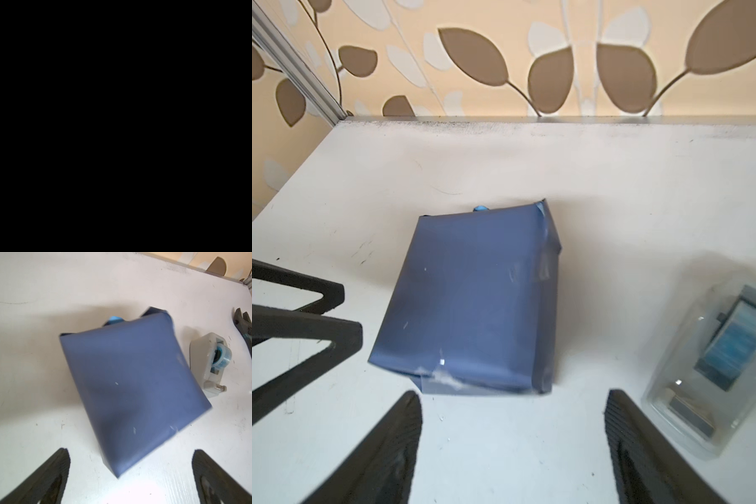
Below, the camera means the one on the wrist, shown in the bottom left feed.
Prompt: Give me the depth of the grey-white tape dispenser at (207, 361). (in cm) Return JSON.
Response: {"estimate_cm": 27.0}

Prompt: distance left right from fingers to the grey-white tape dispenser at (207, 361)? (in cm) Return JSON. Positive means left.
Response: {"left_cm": -14.8}

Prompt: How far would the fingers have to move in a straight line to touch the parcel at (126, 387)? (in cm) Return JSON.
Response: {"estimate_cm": 6.5}

